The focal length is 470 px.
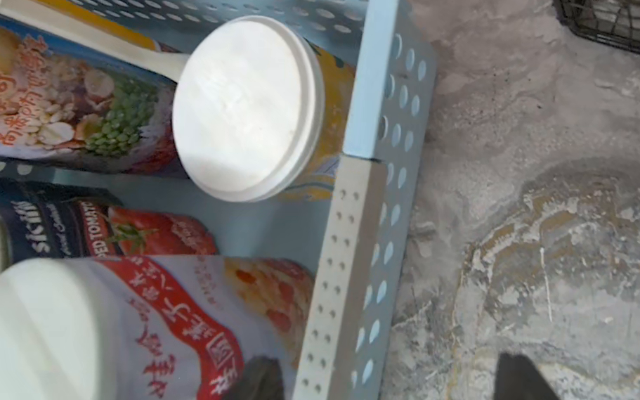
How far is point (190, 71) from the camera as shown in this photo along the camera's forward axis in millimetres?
199

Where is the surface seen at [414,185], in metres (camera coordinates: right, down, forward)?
(0.044, -0.007, 0.213)

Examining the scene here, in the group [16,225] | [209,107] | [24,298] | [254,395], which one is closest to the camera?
[254,395]

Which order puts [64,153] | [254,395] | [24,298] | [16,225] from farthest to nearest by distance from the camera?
[64,153] → [16,225] → [24,298] → [254,395]

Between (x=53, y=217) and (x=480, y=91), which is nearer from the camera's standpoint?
(x=480, y=91)

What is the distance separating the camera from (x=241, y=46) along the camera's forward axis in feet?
0.611

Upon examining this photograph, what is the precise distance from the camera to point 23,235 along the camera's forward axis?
0.215m

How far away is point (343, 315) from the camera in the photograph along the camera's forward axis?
0.154 m

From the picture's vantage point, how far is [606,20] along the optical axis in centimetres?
17.5

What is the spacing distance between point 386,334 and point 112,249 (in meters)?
0.128

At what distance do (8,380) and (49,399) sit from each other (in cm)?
1.7

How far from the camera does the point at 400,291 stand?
0.735 feet

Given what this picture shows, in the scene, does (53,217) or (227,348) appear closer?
(227,348)

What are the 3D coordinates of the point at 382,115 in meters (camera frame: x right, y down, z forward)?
(0.022, -0.027, 0.156)

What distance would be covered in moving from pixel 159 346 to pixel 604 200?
16.8 centimetres

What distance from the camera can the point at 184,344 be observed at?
0.176m

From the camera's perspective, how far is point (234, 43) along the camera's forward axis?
0.617 feet

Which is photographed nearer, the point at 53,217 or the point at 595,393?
the point at 595,393

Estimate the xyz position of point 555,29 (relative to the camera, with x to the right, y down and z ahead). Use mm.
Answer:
(106, -71, 190)

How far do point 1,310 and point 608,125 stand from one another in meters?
0.222

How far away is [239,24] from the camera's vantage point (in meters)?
0.187

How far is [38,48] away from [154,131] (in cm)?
6.3

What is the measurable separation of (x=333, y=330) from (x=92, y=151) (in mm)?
157
